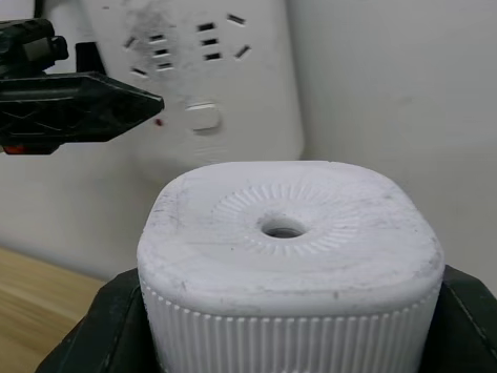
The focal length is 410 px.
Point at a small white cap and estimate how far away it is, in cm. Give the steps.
Pixel: (291, 275)
Edges: (147, 309), (433, 309)
Apparent size = 433 - 147 = 286 px
Physical size ≈ 4.9 cm
Distance from the camera = focal length × physical size / apparent size = 410 × 4.9 / 286 = 7.0 cm
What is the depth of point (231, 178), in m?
0.101
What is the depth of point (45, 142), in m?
0.186
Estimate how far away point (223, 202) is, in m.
0.091
